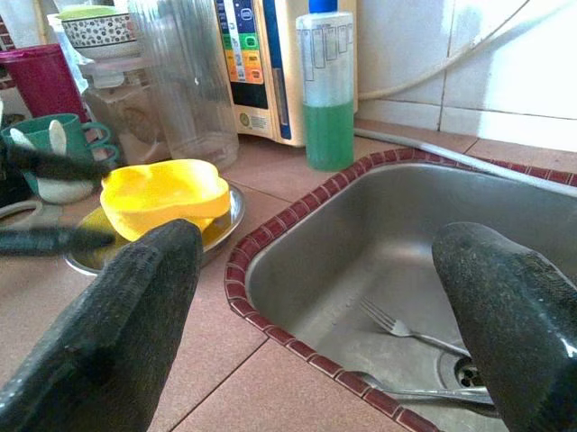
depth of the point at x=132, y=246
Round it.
That's 3 in.
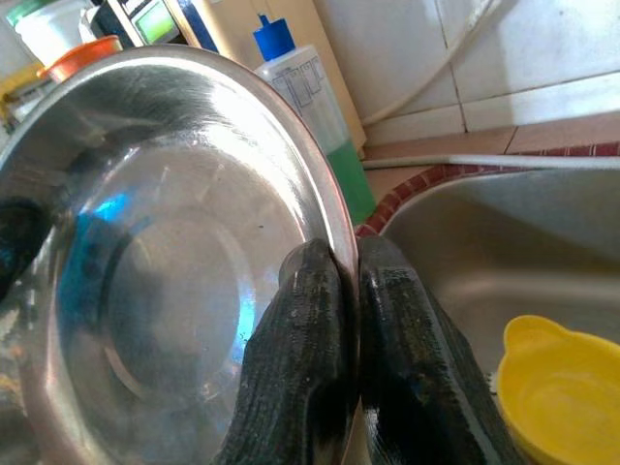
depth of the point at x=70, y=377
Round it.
That's 6 in.
